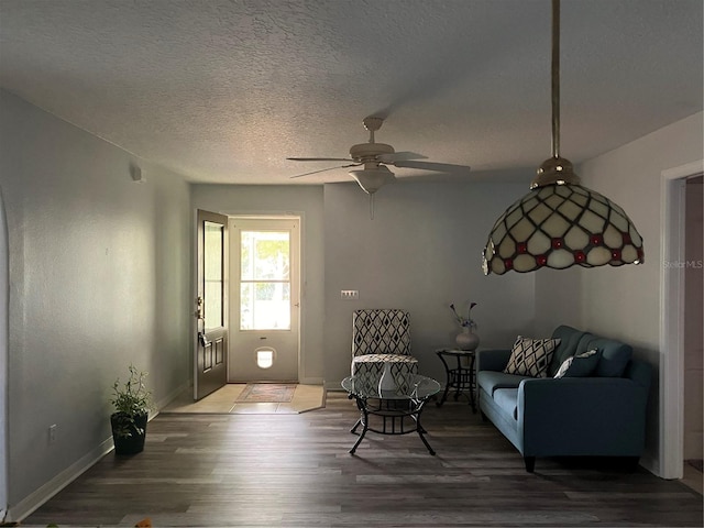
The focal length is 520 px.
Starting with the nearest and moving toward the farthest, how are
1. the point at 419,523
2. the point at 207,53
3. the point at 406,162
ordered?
the point at 207,53, the point at 419,523, the point at 406,162

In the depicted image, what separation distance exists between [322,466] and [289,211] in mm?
3432

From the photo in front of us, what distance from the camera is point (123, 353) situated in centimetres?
444

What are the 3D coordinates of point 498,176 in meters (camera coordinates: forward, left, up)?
(5.70, -1.61, 0.96)

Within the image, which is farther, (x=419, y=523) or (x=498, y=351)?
(x=498, y=351)

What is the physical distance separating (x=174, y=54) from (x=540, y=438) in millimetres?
3317

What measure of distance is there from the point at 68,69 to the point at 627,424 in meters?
4.08

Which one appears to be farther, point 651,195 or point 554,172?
point 651,195

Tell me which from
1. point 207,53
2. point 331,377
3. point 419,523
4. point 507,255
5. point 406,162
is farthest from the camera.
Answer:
point 331,377

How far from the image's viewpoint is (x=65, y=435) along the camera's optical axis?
11.6 ft

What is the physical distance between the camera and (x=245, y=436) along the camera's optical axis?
14.9 ft

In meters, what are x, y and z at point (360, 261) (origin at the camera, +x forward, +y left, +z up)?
(6.20, -0.10, 0.03)

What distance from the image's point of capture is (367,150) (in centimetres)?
333

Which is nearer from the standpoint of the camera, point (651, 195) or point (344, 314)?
point (651, 195)

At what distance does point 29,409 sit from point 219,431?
1.81 meters

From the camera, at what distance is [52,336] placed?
335 cm

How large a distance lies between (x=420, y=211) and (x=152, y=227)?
2.99 m

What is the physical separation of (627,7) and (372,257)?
14.4ft

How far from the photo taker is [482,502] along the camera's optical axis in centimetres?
325

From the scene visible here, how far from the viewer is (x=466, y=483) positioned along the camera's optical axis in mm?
3523

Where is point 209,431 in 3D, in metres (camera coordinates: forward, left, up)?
(4.64, 1.27, -1.50)

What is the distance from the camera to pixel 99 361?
4004 millimetres

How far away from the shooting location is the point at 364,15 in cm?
202
